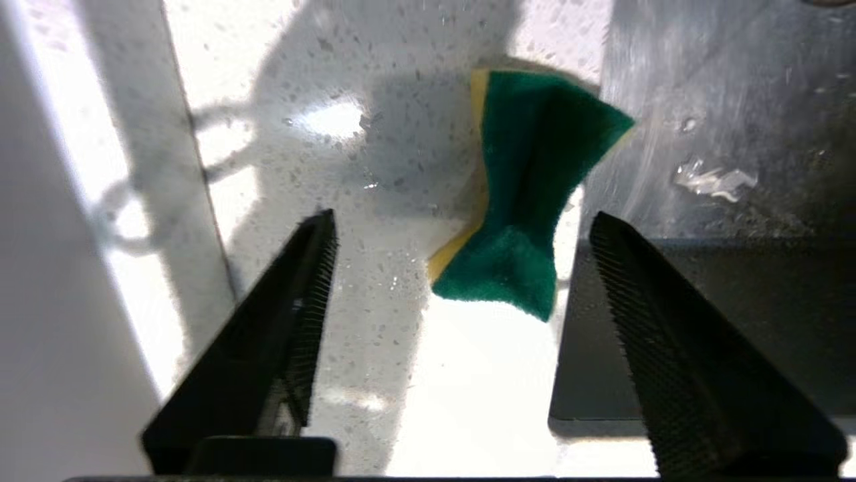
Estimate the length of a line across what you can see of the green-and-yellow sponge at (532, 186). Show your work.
Physical size ≈ 9.3 cm
Edge pixels: (498, 301), (566, 79)
Apparent size = √((566 − 498)² + (301 − 79)²) = 232 px
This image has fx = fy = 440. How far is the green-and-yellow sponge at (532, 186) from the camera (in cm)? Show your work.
Distance = focal length × physical size / apparent size = 440 × 9.3 / 232 = 17.6 cm
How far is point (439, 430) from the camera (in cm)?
24.4
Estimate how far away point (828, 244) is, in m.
0.416
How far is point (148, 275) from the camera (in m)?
0.150
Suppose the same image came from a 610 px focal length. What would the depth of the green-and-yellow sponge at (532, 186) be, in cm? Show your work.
Distance = focal length × physical size / apparent size = 610 × 9.3 / 232 = 24.5 cm
